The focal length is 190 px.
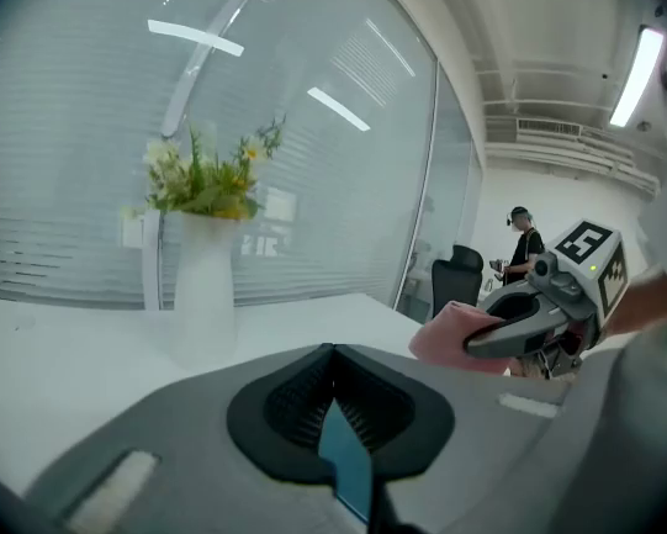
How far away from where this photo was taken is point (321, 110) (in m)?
0.451

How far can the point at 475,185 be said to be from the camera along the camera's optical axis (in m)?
1.980

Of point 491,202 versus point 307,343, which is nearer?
point 307,343

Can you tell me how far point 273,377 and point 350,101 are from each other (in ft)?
2.474

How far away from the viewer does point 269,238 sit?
0.486 meters

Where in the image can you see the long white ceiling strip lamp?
(644, 57)

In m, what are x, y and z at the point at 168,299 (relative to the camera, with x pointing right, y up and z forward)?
(-0.391, -0.082, 0.352)

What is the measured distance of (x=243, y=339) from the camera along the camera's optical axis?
35.1 centimetres

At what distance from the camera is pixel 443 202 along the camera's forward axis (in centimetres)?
127.2

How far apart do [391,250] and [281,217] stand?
23.90 inches

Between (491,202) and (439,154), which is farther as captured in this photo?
(491,202)

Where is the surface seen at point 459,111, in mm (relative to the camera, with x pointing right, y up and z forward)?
(1123, 1343, 1149)

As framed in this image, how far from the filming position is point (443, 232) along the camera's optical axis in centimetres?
142.4

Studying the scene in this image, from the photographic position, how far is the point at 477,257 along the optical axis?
124.1 cm

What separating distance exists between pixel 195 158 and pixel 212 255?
122 millimetres

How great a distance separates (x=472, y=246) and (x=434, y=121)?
226.9 centimetres

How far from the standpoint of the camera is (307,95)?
40.8 cm

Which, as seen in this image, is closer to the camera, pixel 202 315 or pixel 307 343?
pixel 202 315
